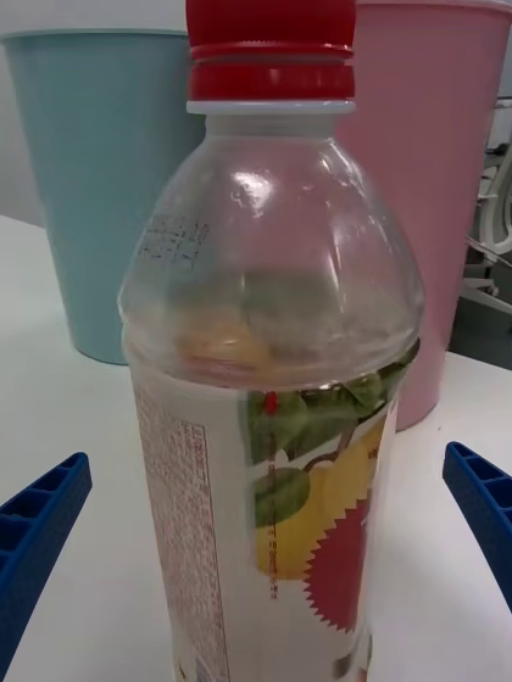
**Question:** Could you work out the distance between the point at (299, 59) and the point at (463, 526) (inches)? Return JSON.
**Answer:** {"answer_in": 8.7}

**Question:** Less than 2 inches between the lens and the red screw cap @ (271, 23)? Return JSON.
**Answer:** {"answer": false}

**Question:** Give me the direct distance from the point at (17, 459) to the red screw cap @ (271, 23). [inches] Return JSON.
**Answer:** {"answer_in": 10.7}

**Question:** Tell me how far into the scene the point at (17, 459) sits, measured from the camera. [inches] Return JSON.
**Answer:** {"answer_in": 10.8}

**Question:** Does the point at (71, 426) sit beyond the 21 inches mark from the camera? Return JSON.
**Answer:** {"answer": false}

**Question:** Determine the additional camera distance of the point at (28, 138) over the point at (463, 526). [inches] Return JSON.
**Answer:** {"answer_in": 3.4}

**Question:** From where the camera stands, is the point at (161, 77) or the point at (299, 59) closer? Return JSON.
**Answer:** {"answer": "point at (299, 59)"}

